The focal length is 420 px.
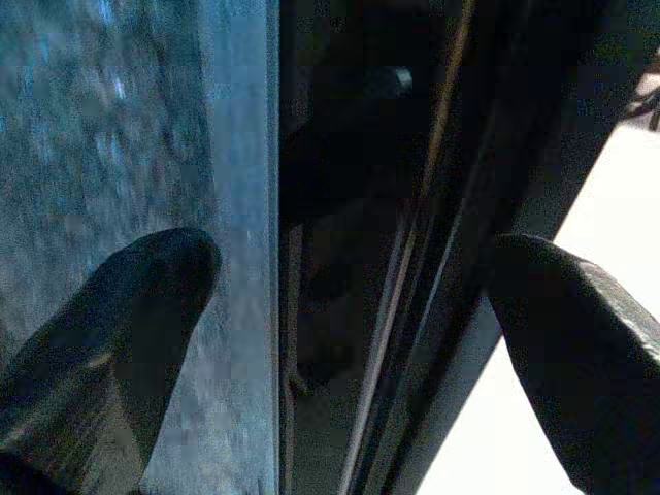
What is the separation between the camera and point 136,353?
6.4 cm

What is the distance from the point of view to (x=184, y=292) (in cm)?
8.4

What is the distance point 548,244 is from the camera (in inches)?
3.40

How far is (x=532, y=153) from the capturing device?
0.096m

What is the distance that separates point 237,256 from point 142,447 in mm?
63

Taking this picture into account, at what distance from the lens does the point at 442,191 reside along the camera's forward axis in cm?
10.4

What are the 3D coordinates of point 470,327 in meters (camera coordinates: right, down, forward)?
(0.044, 0.026, 0.131)

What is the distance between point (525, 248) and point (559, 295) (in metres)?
0.015

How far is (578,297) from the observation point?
0.071 meters

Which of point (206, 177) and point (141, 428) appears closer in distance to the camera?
point (141, 428)

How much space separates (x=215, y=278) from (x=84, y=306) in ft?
0.137

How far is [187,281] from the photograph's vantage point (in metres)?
0.085

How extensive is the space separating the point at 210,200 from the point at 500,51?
77mm

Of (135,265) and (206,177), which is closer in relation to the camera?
(135,265)

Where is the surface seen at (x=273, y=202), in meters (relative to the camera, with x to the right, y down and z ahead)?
(-0.015, -0.011, 0.111)

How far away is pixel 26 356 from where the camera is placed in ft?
0.188

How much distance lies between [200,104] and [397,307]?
0.269ft

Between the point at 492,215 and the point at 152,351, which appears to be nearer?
the point at 152,351

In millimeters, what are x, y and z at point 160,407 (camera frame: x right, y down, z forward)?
(-30, 29, 74)

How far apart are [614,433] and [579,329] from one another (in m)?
0.016

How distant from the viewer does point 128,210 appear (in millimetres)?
112
